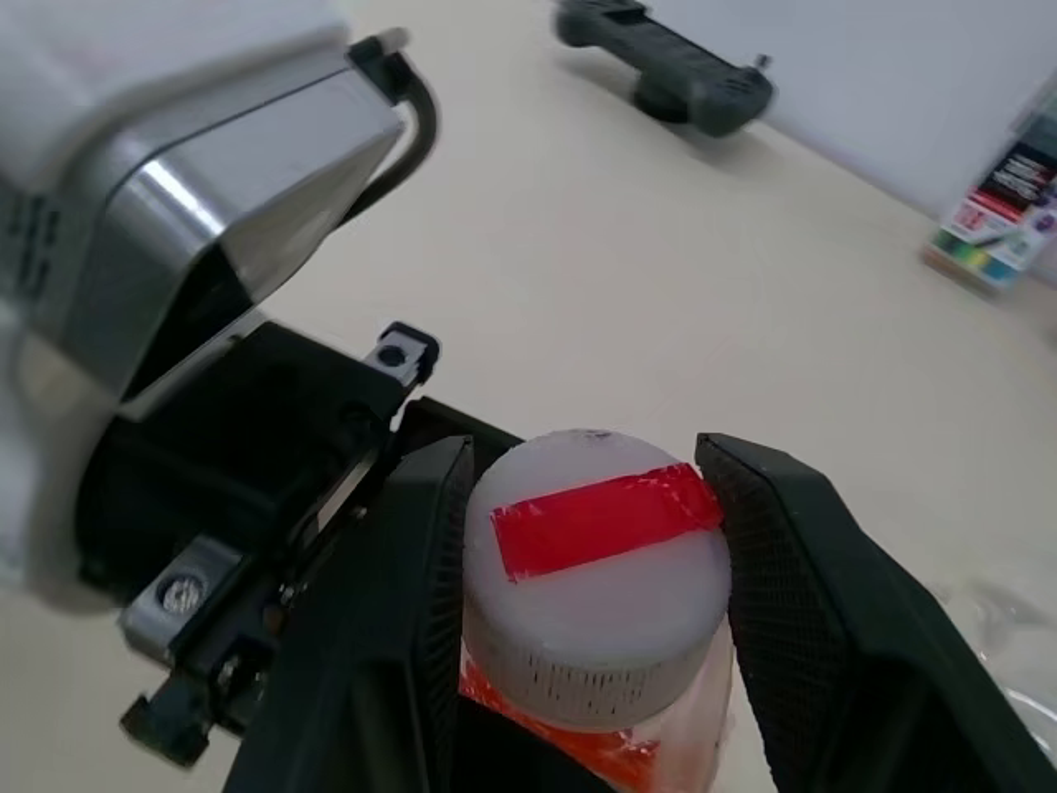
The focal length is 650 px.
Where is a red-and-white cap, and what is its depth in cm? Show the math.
Pixel: (598, 546)
Edge pixels: (597, 432), (597, 731)
Span in pixels = 731 - 432 = 299 px
Physical span: about 4.2 cm
Depth = focal length * physical span / span in pixels = 650 * 4.2 / 299 = 9.1 cm
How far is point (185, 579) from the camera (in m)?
0.101
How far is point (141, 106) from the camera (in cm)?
7.5
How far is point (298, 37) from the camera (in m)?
0.084
